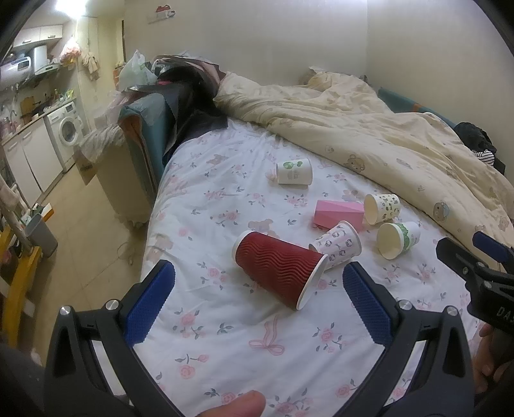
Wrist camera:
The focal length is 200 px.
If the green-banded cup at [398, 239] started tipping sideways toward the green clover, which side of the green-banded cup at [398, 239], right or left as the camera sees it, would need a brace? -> Left.
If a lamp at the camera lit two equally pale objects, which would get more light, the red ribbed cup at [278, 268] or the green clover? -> The red ribbed cup.
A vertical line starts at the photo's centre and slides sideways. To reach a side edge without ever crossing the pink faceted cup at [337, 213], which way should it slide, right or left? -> Left.
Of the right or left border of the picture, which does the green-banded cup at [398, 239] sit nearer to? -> Right.
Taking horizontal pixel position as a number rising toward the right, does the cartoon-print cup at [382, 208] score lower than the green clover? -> No.
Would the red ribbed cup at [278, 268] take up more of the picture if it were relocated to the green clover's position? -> No.
